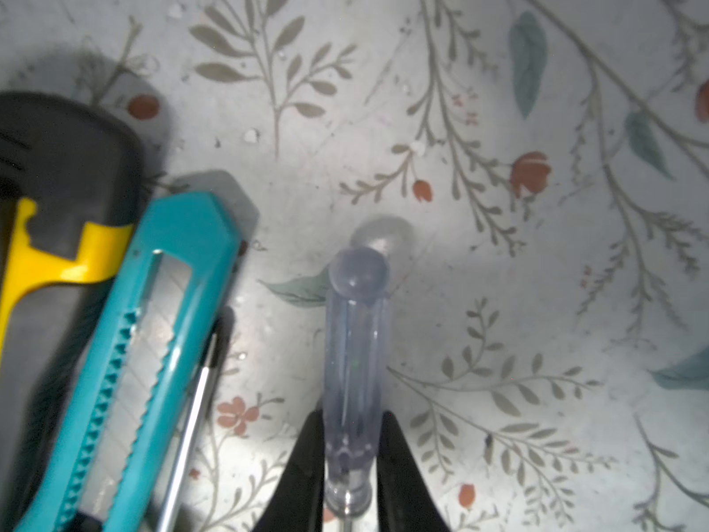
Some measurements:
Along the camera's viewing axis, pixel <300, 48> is 74 millimetres out.
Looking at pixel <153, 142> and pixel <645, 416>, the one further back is pixel <645, 416>.
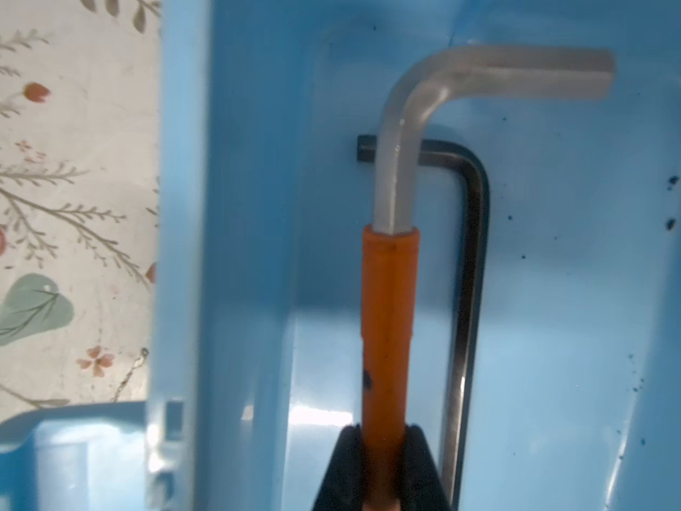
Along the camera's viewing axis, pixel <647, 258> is 122 millimetres out.
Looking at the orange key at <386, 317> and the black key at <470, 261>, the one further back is the black key.
